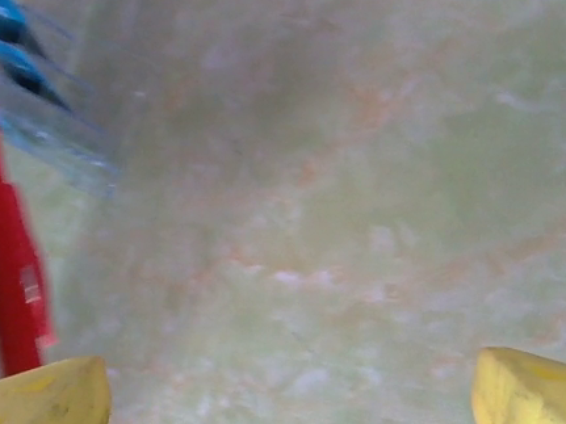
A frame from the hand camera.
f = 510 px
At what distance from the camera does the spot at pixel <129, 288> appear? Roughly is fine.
It's 0.35 m away.
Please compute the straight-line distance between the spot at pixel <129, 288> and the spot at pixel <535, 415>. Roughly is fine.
The distance is about 0.31 m.
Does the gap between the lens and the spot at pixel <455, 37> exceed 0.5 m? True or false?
false
